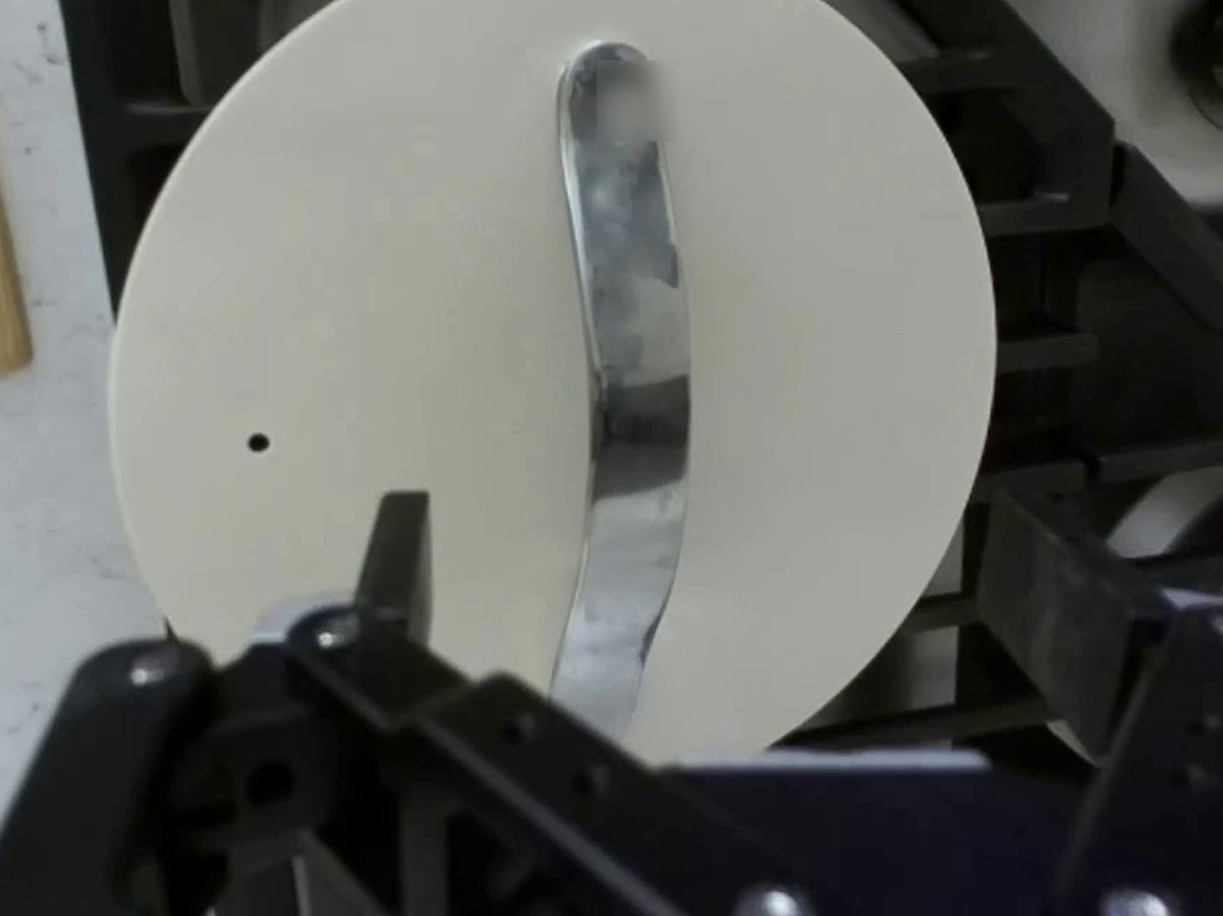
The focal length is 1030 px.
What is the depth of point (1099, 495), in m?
0.318
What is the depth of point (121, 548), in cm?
28.3
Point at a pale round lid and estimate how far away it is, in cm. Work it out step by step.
Position in the image: (392, 258)
Endpoints: (146, 224), (986, 427)
Span in the image = √((986 − 146)² + (427 − 224)²) = 864 px
Real span ≈ 18.8 cm
Depth = focal length × real span / span in the image = 1030 × 18.8 / 864 = 22.4 cm
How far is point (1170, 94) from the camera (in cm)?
29.4
